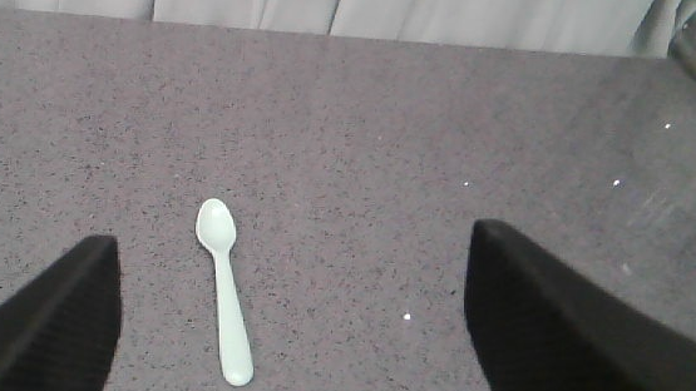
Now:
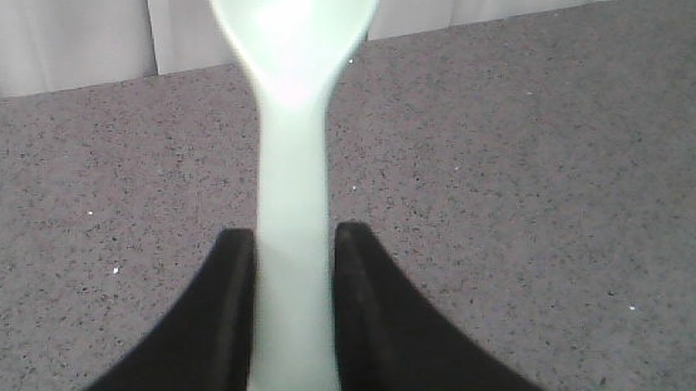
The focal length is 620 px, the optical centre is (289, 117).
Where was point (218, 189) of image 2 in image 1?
[190, 112]
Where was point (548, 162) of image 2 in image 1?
[449, 148]
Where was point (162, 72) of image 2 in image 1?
[156, 18]
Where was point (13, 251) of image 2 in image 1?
[16, 119]
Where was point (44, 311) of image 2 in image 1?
[38, 166]
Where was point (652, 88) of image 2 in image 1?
[540, 116]
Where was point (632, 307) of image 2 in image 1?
hidden
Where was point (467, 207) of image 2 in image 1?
[381, 165]
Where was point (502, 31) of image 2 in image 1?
[436, 52]
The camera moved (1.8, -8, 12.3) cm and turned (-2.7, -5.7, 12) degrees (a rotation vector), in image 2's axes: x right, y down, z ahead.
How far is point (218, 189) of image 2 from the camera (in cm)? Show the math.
Match in image 1: (190, 112)
Lens distortion: small
Corrected for the turn = (190, 112) rotated by (2.7, 5.7, -12) degrees = (250, 97)
Disparity in y = 97 - 189 = -92 px
Pixels from centre = 97 - 117 = -20 px
Depth = (focal length * move down - pixels from centre * move ahead) / disparity = (620 * (-8) - (-20) * 12.3) / (-92) = (-4960 - (-246)) / (-92) = -4714 / (-92) = 51.2 cm
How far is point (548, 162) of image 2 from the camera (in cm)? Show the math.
Match in image 1: (449, 148)
Lens distortion: small
Corrected for the turn = (449, 148) rotated by (2.7, 5.7, -12) degrees = (516, 78)
Disparity in y = 78 - 162 = -84 px
Pixels from centre = 78 - 117 = -39 px
Depth = (focal length * move down - pixels from centre * move ahead) / disparity = (620 * (-8) - (-39) * 12.3) / (-84) = (-4960 - (-479.7)) / (-84) = -4480.3 / (-84) = 53.3 cm
